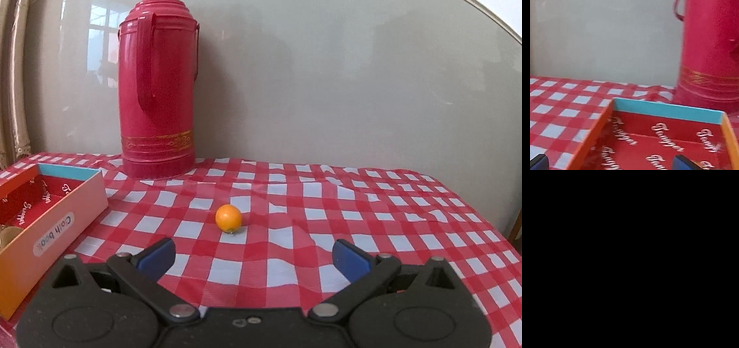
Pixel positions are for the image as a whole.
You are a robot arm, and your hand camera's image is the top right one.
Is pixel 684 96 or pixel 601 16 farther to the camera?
pixel 601 16

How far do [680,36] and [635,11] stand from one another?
122 millimetres

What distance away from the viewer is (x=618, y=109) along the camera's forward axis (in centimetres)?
33.4

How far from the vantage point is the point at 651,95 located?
46.3cm

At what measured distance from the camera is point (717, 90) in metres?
0.40

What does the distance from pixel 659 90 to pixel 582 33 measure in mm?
242

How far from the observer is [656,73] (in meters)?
0.57

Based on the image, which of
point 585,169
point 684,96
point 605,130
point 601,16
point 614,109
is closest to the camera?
point 585,169

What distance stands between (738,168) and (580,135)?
0.23 meters

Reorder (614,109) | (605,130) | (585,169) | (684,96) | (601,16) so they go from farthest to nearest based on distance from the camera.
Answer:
(601,16), (684,96), (614,109), (605,130), (585,169)

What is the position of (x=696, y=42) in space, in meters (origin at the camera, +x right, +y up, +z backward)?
(0.113, 0.077, -0.401)

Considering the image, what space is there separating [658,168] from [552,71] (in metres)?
0.45

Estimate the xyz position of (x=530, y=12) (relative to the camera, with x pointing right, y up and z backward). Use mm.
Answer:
(-279, 204, -565)

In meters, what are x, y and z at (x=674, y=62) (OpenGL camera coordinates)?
(0.096, 0.055, -0.552)

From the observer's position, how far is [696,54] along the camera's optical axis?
15.99 inches

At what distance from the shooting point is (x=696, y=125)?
12.65 inches

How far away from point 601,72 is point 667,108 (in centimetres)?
30.5

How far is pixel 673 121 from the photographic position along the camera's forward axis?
327 mm

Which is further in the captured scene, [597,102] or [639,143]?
[597,102]

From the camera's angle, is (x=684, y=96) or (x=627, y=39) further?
(x=627, y=39)

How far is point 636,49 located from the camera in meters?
0.56

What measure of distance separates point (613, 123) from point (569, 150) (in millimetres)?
77

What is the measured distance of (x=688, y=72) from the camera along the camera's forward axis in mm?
432
